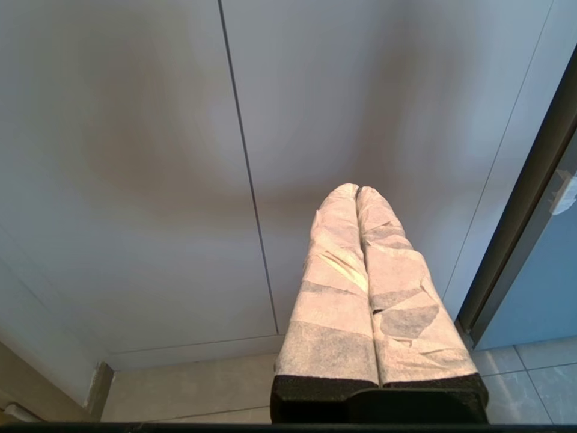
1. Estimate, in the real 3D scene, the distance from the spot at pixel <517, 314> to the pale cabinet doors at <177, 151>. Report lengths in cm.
93.7 cm.
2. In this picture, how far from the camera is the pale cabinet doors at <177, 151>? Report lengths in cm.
65.6 cm.
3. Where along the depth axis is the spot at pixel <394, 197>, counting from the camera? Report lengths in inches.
30.0 in.
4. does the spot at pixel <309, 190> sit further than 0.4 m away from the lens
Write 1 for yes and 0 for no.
1
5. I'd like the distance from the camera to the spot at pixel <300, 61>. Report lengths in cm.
56.3 cm.
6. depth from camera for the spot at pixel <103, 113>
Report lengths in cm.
59.8 cm.
